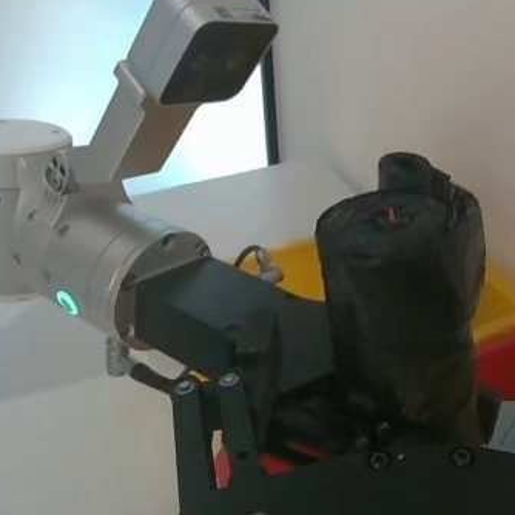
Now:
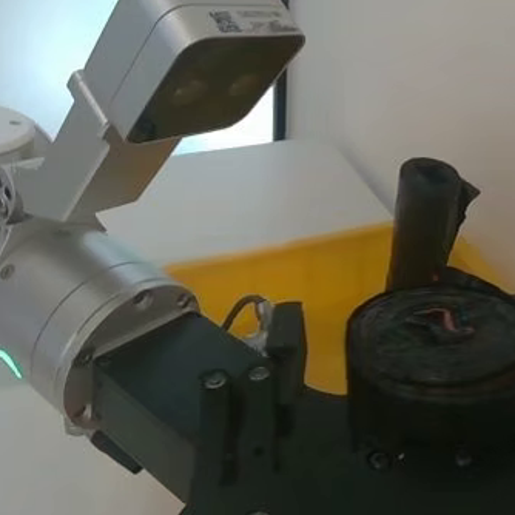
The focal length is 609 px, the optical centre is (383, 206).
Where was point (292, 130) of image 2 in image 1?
[284, 153]
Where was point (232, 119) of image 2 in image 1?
[230, 92]
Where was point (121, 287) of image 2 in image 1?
[150, 233]
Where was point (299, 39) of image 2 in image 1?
[274, 27]
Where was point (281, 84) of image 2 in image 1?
[271, 112]
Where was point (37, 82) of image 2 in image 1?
hidden
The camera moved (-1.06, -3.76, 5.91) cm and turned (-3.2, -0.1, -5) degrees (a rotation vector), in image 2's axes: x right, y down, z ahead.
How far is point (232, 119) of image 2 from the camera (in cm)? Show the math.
Same point in image 1: (230, 92)
Lens distortion: small
Corrected for the turn = (230, 92) rotated by (3.2, 0.1, 5) degrees = (241, 43)
Disparity in y = 43 − 119 = -76 px
Pixels from centre = 43 − 206 = -163 px
Depth = (focal length × move down − pixels from centre × move ahead) / disparity = (609 × (-3.76) − (-163) × 5.91) / (-76) = (-2289.84 − (-963.33)) / (-76) = -1326.51 / (-76) = 17.5 cm
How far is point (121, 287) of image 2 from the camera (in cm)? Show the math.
Same point in image 1: (150, 233)
Lens distortion: small
Corrected for the turn = (150, 233) rotated by (3.2, 0.1, 5) degrees = (151, 179)
Disparity in y = 179 − 287 = -108 px
Pixels from centre = 179 − 206 = -27 px
Depth = (focal length × move down − pixels from centre × move ahead) / disparity = (609 × (-3.76) − (-27) × 5.91) / (-108) = (-2289.84 − (-159.57)) / (-108) = -2130.27 / (-108) = 19.7 cm
